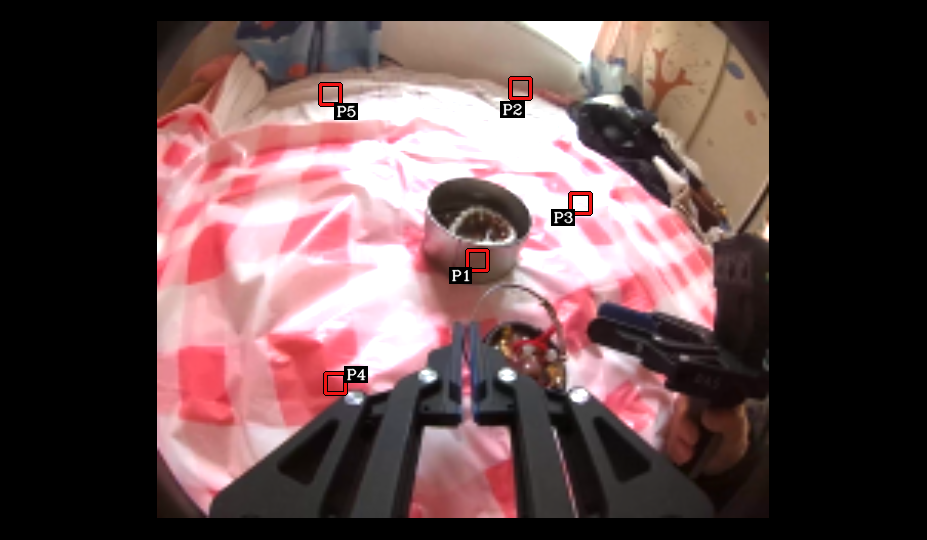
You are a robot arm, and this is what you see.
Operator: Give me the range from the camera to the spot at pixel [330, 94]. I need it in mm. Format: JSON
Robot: {"result_mm": 413}
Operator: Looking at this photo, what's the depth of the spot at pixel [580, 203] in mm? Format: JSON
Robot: {"result_mm": 334}
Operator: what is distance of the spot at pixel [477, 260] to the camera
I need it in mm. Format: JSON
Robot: {"result_mm": 191}
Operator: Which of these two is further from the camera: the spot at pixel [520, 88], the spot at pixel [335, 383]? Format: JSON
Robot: {"result": "spot at pixel [520, 88]"}
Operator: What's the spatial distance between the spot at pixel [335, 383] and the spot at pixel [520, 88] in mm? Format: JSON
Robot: {"result_mm": 1275}
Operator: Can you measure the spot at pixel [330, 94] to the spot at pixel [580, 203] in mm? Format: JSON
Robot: {"result_mm": 637}
